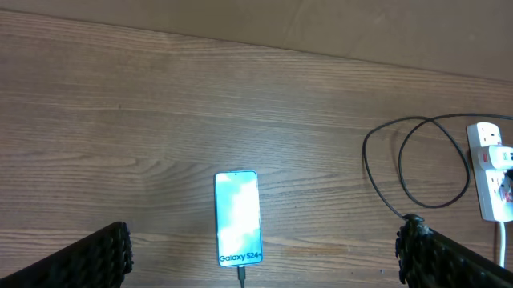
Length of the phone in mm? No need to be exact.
about 158 millimeters

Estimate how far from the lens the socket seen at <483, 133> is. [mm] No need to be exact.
about 558 millimeters

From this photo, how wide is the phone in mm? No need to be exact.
about 75 millimeters

